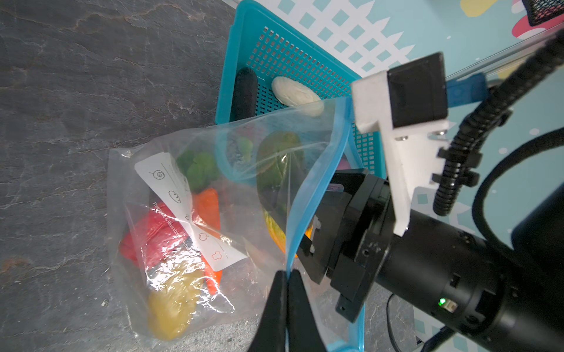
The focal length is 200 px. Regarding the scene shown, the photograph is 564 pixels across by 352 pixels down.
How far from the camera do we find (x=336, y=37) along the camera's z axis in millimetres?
513

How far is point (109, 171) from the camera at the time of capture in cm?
25.3

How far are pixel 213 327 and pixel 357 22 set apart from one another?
642mm

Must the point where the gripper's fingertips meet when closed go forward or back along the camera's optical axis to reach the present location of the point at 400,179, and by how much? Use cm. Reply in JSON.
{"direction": "forward", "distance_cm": 2.0}

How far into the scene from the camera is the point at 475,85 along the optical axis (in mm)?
99

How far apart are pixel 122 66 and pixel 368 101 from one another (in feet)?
1.120

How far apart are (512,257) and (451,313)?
43 mm

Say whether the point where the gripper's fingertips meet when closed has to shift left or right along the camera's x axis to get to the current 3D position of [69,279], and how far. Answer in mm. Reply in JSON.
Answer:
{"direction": "left", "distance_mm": 240}

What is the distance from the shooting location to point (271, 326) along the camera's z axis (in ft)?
0.208

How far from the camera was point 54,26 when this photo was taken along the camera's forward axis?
248 millimetres

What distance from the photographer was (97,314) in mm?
227

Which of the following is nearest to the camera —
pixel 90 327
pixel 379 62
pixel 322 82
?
pixel 90 327

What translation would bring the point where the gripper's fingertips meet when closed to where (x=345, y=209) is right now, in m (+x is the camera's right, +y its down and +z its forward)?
(0.038, -0.028, 0.029)

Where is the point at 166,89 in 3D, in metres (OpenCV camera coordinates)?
(-0.187, -0.117, 0.308)

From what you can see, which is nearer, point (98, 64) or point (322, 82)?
point (98, 64)

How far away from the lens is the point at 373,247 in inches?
4.20

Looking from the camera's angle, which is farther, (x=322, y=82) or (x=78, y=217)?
(x=322, y=82)

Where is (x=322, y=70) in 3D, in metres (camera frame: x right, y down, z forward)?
(0.074, -0.190, 0.404)

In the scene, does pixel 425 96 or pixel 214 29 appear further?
pixel 214 29

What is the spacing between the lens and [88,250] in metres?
0.231

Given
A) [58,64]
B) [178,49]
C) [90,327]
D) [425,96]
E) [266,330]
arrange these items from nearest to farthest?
[266,330], [425,96], [90,327], [58,64], [178,49]

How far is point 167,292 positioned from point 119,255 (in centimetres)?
7.5

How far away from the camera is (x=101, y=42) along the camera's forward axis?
0.272 metres

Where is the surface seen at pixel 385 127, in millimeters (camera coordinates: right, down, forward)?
(57, -23, 113)

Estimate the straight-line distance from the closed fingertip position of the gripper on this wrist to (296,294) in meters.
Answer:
0.019

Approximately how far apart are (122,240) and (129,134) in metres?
0.132

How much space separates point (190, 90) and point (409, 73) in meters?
0.326
